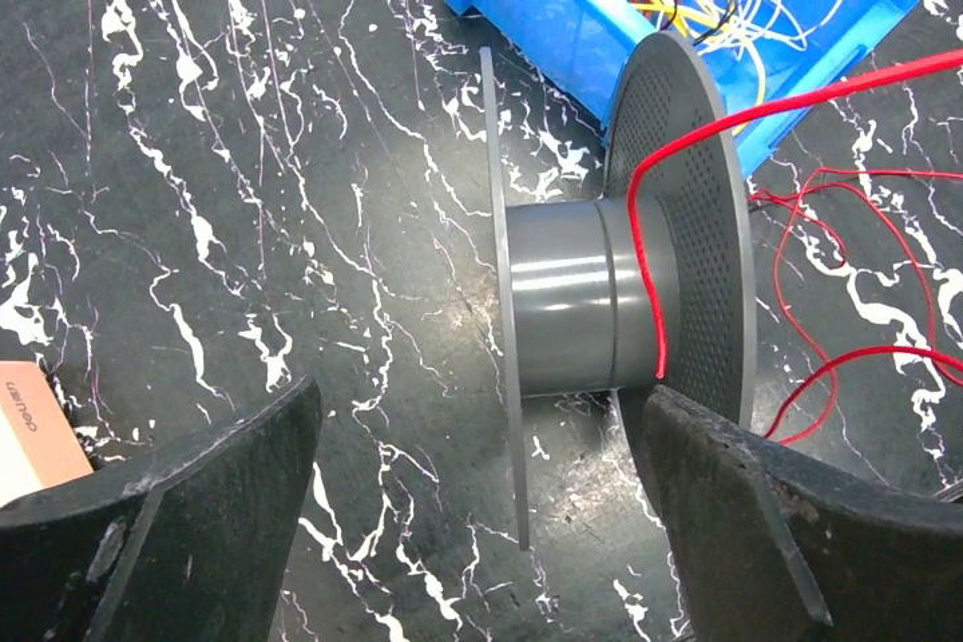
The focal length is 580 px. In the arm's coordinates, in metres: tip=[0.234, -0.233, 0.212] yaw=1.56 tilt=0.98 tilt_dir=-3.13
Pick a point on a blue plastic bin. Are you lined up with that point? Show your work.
Blue plastic bin: pixel (578, 36)
Going straight down, the gripper lands at: (490, 391)
Gap right in the picture ≈ 0.044 m
Gap up in the picture ≈ 0.175 m
Picture right, in the arm's axes = (cos(yaw), sin(yaw)) = (cos(1.56), sin(1.56)) = (0.011, 1.000)
Picture up, in the arm's axes = (-sin(yaw), cos(yaw)) = (-1.000, 0.011)
Move = gap right * picture right + gap up * picture up = 0.044 * (0.011, 1.000) + 0.175 * (-1.000, 0.011) = (-0.175, 0.046) m
New position = tip + move = (0.234, -0.233) + (-0.175, 0.046) = (0.059, -0.187) m
Distance to move = sqrt((-0.175)^2 + 0.046^2) = 0.181 m
Lined up (within 0.02 m)? 0.181 >= 0.02, so no
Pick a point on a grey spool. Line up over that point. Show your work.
Grey spool: pixel (578, 327)
Going straight down, the gripper lands at: (490, 391)
Gap right in the picture ≈ 0.035 m
Gap up in the picture ≈ 0.023 m
Picture right, in the arm's axes = (cos(yaw), sin(yaw)) = (cos(1.56), sin(1.56)) = (0.011, 1.000)
Picture up, in the arm's axes = (-sin(yaw), cos(yaw)) = (-1.000, 0.011)
Move = gap right * picture right + gap up * picture up = 0.035 * (0.011, 1.000) + 0.023 * (-1.000, 0.011) = (-0.023, 0.035) m
New position = tip + move = (0.234, -0.233) + (-0.023, 0.035) = (0.211, -0.198) m
Distance to move = sqrt((-0.023)^2 + 0.035^2) = 0.042 m
Already lined up (within 0.02 m)? 0.042 >= 0.02, so no
